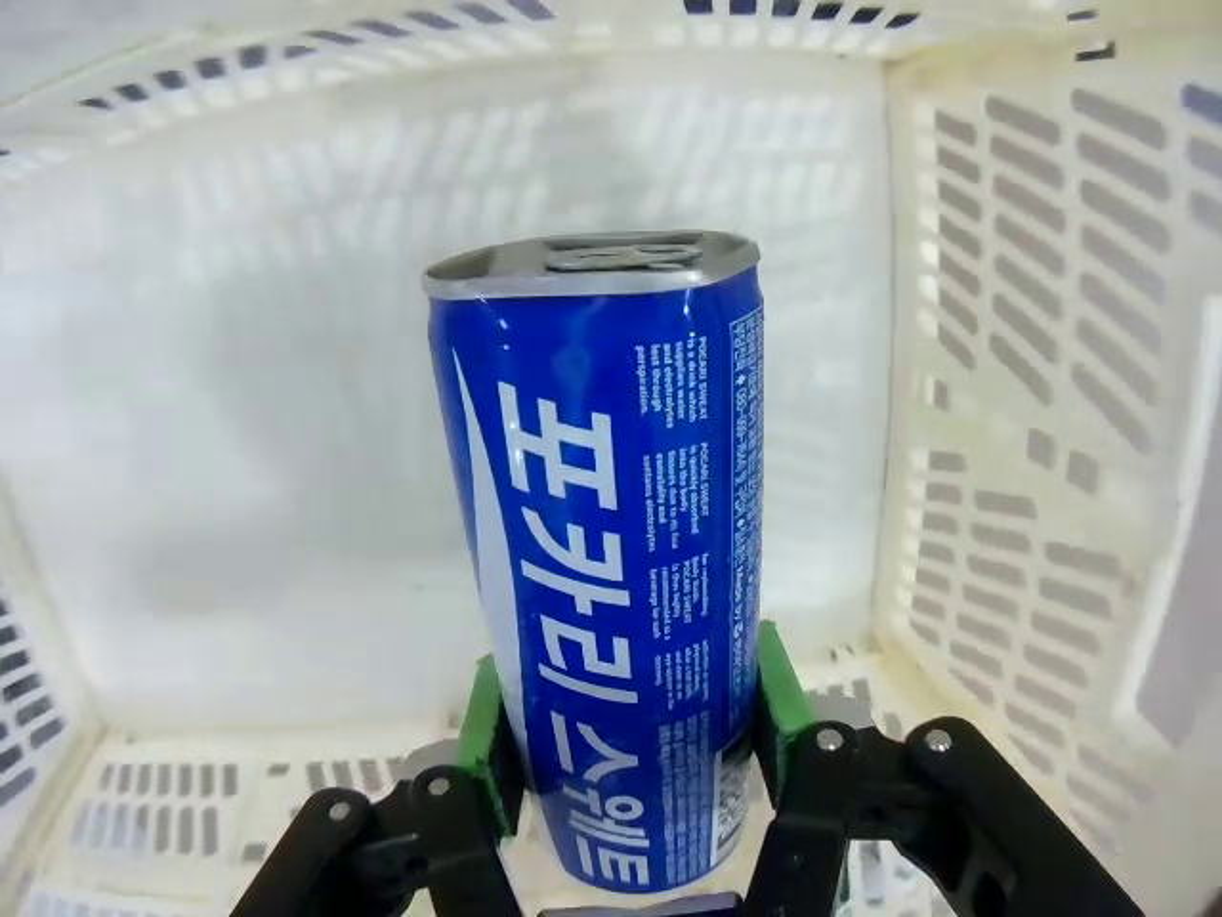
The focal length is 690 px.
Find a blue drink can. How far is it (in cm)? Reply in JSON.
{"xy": [600, 358], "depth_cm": 8.3}
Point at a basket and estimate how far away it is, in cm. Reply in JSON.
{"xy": [974, 186], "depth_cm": 17.9}
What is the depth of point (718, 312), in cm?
8.6
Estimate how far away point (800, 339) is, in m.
0.235
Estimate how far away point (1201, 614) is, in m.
0.115
